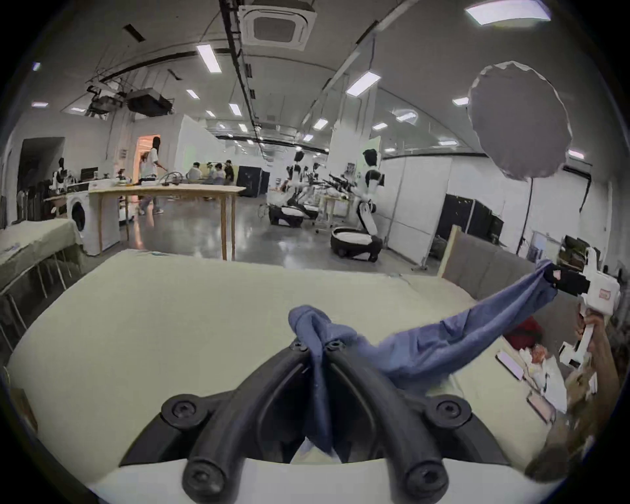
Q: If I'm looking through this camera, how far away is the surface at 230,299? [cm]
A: 56.8
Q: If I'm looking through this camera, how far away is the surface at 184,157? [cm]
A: 498.7
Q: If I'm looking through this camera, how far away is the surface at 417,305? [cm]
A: 72.4
